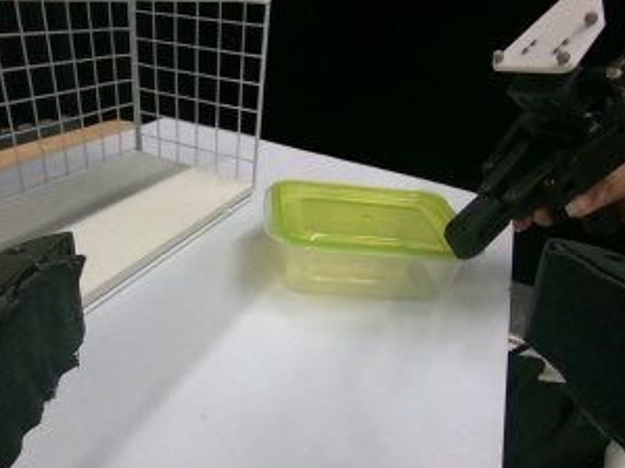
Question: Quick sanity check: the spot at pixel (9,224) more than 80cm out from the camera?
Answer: nope

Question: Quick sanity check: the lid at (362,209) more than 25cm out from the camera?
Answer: yep

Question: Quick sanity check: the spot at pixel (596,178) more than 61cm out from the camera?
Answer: nope

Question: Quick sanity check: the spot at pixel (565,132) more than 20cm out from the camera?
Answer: yep

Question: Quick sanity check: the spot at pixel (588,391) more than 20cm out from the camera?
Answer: nope

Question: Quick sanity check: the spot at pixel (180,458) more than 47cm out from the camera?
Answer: nope

